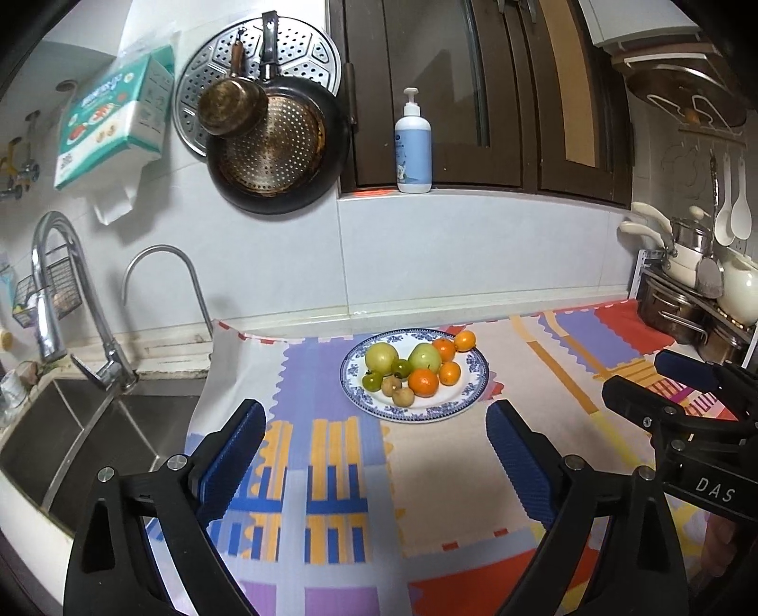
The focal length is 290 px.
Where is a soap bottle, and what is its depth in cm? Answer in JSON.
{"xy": [411, 129], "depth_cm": 38.3}
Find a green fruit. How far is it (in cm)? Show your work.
Pixel: (380, 356)
Edges: (374, 371), (387, 343)
Apparent size = √((387 − 374)² + (371 − 343)²) = 31 px
Actual size ≈ 4.5 cm
Distance = focal length × actual size ÷ apparent size = 290 × 4.5 ÷ 31 = 42.1 cm
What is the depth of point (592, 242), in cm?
49.1
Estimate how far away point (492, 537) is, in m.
0.198
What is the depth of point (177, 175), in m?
0.365
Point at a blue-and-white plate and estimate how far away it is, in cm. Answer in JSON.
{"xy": [454, 398], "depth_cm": 36.5}
